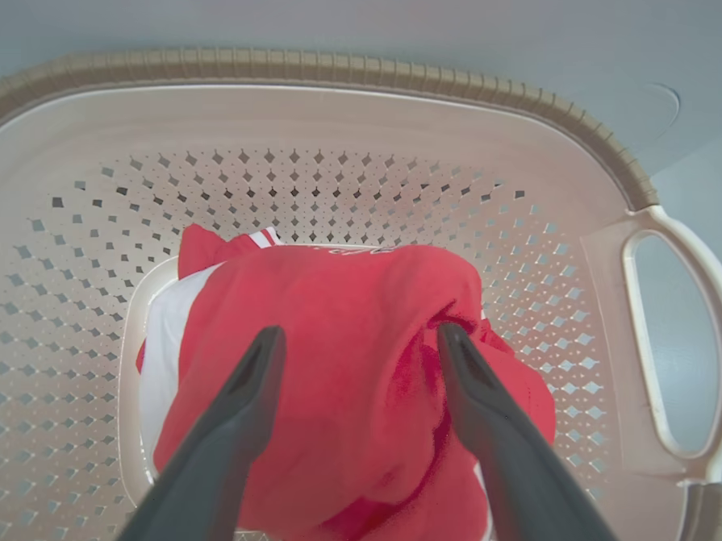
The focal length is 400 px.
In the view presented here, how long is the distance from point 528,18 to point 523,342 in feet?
0.481

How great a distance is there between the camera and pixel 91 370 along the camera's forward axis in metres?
0.182

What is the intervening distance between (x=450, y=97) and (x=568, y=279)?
96 millimetres

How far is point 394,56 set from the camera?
15.0cm

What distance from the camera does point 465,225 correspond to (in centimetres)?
21.1

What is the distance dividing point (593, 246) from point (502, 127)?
0.063 metres

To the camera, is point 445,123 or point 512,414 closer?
point 512,414

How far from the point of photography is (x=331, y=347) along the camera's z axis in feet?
0.367

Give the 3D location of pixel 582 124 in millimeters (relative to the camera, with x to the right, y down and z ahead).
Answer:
(87, -58, 157)

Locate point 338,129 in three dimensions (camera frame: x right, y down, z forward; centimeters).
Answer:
(-0.9, -5.9, 16.8)

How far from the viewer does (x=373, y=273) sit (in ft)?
0.387

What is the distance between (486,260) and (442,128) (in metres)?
0.079

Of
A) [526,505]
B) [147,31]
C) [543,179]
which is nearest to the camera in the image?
[526,505]

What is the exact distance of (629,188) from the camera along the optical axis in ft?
0.504

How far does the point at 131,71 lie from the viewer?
0.427ft

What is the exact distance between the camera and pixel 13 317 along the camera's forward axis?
0.476 feet

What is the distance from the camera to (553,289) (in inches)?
7.45

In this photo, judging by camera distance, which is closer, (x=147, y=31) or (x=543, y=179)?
(x=147, y=31)

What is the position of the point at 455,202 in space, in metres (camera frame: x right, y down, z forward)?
(0.048, -0.034, 0.203)

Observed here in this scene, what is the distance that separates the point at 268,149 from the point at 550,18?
0.119 metres

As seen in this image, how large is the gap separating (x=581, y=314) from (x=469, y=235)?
2.58 inches

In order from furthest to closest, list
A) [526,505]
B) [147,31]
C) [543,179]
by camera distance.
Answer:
1. [543,179]
2. [147,31]
3. [526,505]

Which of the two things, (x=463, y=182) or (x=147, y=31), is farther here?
(x=463, y=182)
